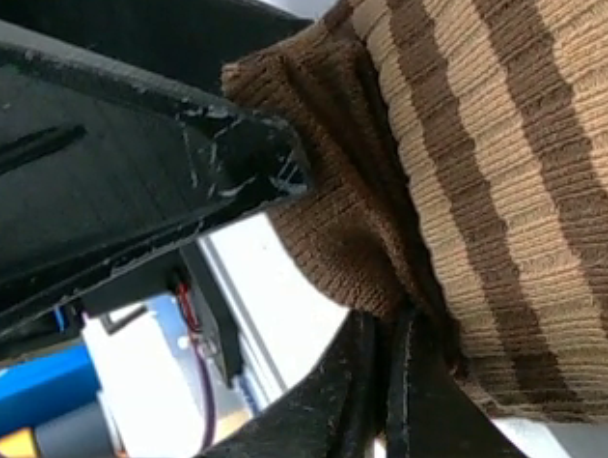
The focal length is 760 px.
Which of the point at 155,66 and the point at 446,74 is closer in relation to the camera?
the point at 446,74

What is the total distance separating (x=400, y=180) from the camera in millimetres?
139

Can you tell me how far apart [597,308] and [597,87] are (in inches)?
1.22

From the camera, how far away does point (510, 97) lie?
0.337 feet

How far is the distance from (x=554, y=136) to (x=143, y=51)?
3.97 inches

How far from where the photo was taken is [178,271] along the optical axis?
0.470 m

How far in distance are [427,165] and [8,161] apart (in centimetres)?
6.6

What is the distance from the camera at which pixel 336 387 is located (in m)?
0.100

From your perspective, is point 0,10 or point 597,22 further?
point 0,10

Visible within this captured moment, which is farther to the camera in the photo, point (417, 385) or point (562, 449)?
point (562, 449)

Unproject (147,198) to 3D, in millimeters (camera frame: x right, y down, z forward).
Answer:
(-25, -5, 127)

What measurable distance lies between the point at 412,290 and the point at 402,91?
1.46 inches

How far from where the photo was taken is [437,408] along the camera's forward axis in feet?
0.297

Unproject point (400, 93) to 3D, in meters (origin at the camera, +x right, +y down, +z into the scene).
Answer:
(0.017, -0.023, 0.131)

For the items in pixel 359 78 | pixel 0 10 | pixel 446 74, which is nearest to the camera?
pixel 446 74

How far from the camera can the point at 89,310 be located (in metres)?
0.458

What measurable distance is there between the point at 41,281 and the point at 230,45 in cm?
6.4

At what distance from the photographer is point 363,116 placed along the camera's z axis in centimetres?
13.8

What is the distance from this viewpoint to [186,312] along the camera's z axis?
0.498 meters

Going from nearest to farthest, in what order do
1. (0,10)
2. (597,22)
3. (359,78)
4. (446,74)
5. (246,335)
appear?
1. (597,22)
2. (446,74)
3. (359,78)
4. (0,10)
5. (246,335)

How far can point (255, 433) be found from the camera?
86 millimetres

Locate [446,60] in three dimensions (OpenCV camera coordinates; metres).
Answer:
(0.022, -0.026, 0.114)

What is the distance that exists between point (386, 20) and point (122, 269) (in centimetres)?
6.1
